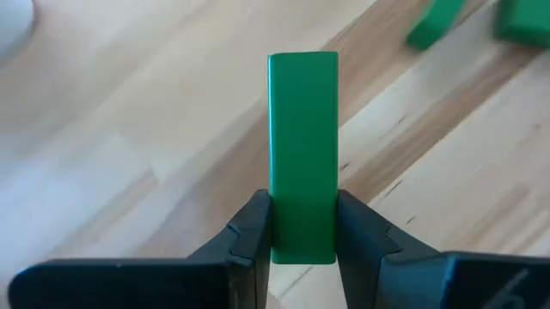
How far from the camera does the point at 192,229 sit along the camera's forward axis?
163 mm

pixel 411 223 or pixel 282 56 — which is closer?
pixel 282 56

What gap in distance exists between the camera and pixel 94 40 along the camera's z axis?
6.62 inches

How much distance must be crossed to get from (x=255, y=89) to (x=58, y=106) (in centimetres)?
12.0

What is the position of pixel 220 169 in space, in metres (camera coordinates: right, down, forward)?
(-0.033, 0.007, 0.164)

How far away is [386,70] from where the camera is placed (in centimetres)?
16.5

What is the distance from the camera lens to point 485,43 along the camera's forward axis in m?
0.165

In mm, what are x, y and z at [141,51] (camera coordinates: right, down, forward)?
(-82, -64, 167)

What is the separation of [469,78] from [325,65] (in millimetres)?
126

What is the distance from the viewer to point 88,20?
0.554 ft

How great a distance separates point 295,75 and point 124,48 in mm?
132

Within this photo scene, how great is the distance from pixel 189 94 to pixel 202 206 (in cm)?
6.7

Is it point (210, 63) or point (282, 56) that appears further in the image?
point (210, 63)

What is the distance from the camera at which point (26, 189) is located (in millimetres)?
165

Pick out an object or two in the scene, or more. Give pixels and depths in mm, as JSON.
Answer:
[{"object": "green bar block", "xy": [302, 147], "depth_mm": 91}]

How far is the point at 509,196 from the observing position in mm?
161

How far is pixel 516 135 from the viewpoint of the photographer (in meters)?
0.162
